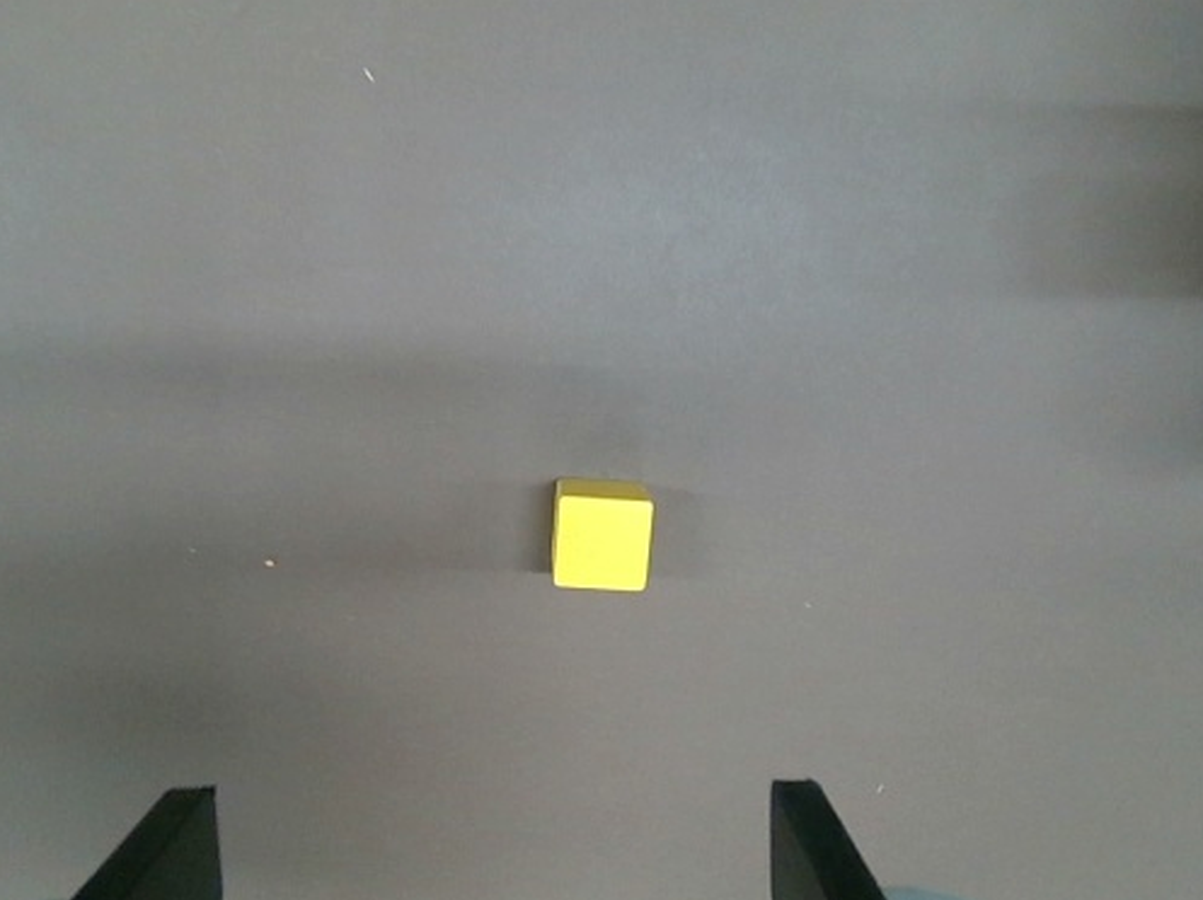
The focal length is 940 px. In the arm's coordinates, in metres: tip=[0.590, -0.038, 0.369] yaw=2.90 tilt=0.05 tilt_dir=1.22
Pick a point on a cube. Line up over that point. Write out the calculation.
Cube: at (601, 538)
Going straight down, the gripper lands at: (535, 453)
Offset right in the picture: about 0.035 m
Offset up in the picture: about -0.038 m
Picture right, in the arm's axes = (cos(yaw), sin(yaw)) = (cos(2.90), sin(2.90)) = (-0.971, 0.239)
Picture up, in the arm's axes = (-sin(yaw), cos(yaw)) = (-0.239, -0.971)
Move = offset right * picture right + offset up * picture up = 0.035 * (-0.971, 0.239) + (-0.038) * (-0.239, -0.971) = (-0.025, 0.045) m
Goal = tip + move = (0.590, -0.038) + (-0.025, 0.045) = (0.565, 0.007) m
Distance to move = sqrt((-0.025)^2 + 0.045^2) = 0.051 m
Lined up already (within 0.02 m)? 0.051 >= 0.02, so no
